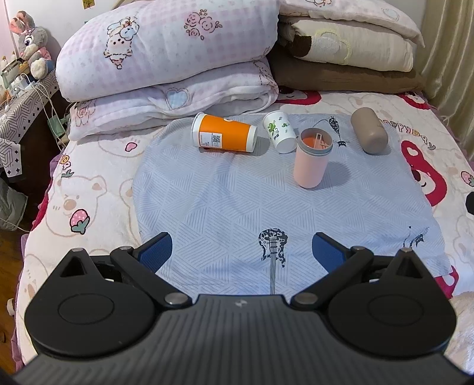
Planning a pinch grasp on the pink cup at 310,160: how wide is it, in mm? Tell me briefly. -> The pink cup at 310,160 measures 58 mm across.
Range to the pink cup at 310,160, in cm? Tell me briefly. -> Relative to the camera, the pink cup at 310,160 sits at a depth of 36.3 cm.
